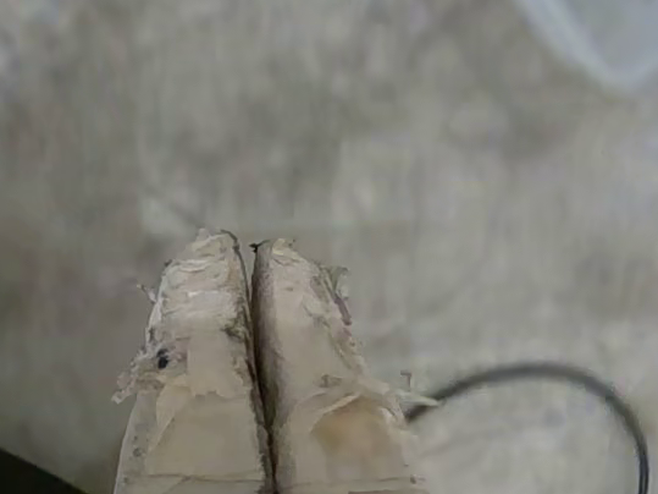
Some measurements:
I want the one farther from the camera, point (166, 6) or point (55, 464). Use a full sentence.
In terms of distance to the camera, between point (166, 6) and point (55, 464) the larger belongs to point (55, 464).
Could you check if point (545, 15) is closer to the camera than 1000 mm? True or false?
True
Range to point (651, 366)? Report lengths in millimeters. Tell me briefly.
The camera sees point (651, 366) at a depth of 577 mm.
